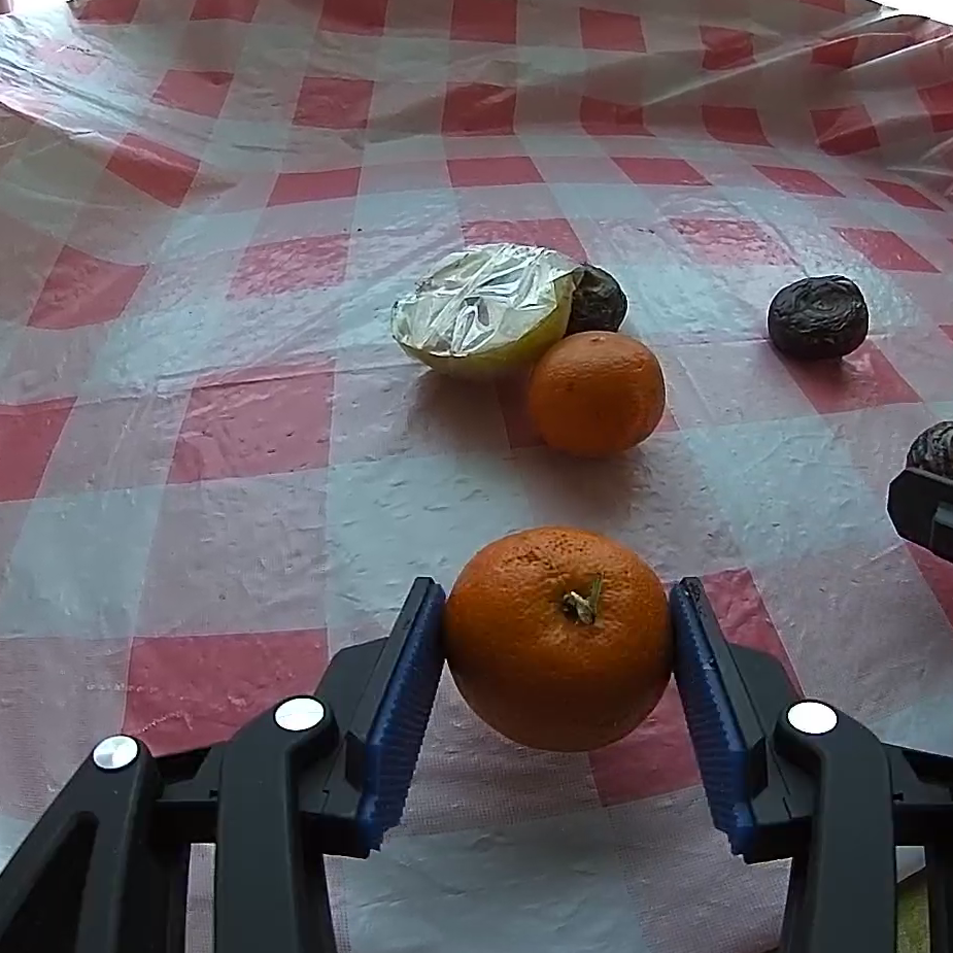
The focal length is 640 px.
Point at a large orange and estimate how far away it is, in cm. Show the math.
Location: (557, 618)
Edges: (445, 639), (670, 639)
Size in pixels = 670 - 445 = 225 px
Real size ≈ 3.9 cm
Depth = focal length × real size / size in pixels = 640 × 3.9 / 225 = 11.1 cm
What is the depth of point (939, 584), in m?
0.167
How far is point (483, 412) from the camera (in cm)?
20.9
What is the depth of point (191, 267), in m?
0.275
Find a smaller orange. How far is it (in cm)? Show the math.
Location: (598, 385)
Edges: (529, 394), (665, 394)
Size in pixels = 665 - 529 = 136 px
Real size ≈ 4.0 cm
Depth = focal length × real size / size in pixels = 640 × 4.0 / 136 = 18.8 cm
